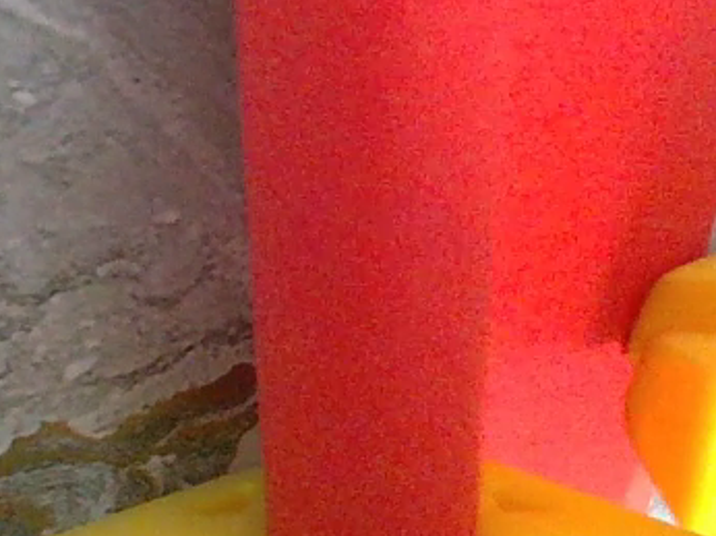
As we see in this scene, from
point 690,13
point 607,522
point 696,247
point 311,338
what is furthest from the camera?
point 696,247

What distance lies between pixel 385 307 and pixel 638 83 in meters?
0.059

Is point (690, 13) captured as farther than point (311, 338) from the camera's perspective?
Yes

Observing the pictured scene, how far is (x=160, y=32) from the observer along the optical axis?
6.3 cm

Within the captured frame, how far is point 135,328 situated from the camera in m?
0.074

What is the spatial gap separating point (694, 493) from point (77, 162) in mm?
80

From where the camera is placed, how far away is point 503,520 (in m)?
0.076

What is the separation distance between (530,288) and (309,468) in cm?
5.0

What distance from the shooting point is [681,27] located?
96 millimetres

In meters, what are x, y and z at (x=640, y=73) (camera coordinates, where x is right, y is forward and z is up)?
(0.034, 0.095, 0.023)

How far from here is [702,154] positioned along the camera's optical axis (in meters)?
0.110

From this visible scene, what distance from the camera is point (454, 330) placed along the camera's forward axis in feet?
0.178

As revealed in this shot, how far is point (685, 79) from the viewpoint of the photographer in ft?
0.331

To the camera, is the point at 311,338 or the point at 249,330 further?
the point at 249,330

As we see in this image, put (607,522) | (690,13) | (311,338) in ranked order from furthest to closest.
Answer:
(690,13) → (607,522) → (311,338)

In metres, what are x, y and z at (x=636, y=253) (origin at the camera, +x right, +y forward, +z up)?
(0.038, 0.111, 0.002)

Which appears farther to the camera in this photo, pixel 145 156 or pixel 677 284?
pixel 677 284

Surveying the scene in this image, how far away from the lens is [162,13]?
0.205ft

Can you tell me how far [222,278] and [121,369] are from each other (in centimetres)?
1.2

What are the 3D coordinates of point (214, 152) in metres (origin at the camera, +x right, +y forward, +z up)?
(-0.013, 0.070, 0.010)

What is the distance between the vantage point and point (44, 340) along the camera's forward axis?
0.228 ft

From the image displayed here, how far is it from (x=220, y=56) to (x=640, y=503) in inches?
4.45
